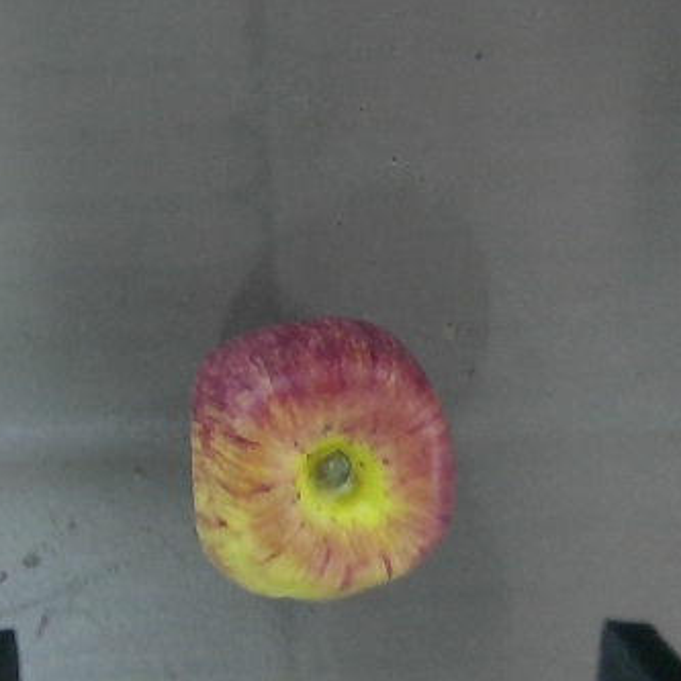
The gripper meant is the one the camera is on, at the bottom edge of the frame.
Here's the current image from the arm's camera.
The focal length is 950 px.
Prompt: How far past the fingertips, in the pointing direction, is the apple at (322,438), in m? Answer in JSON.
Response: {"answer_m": 0.061}

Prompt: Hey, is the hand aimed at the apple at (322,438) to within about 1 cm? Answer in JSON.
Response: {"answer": false}

